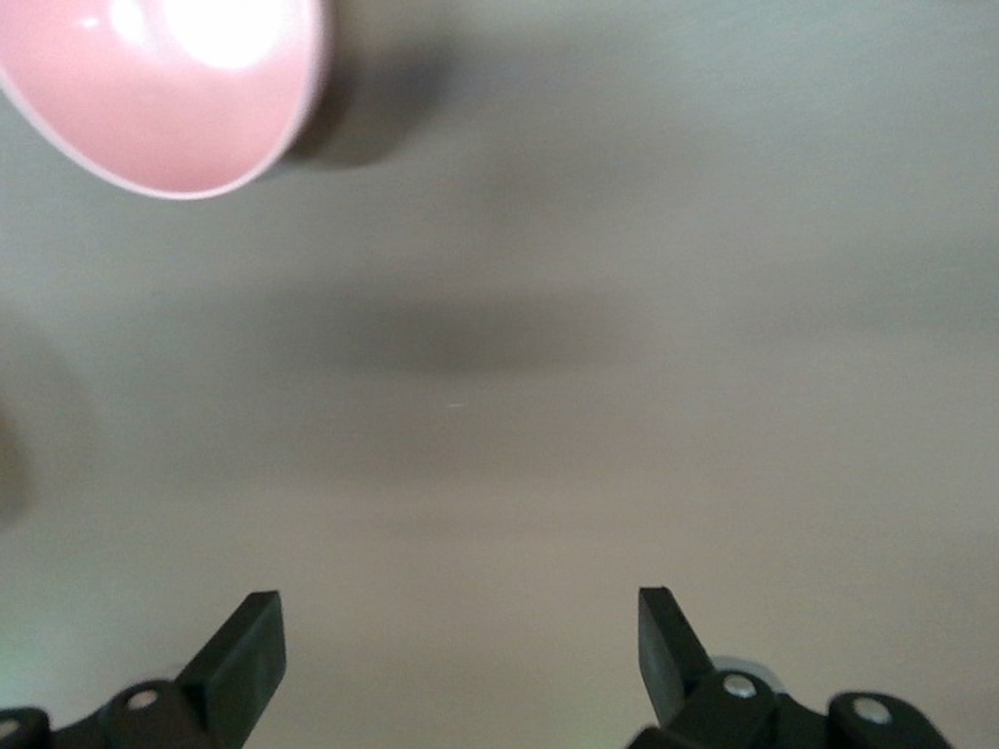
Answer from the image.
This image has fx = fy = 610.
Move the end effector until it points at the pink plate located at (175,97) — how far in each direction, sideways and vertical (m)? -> left by 0.138 m, up by 0.174 m
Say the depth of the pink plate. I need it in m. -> 0.274 m
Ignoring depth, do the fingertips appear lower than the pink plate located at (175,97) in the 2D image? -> yes
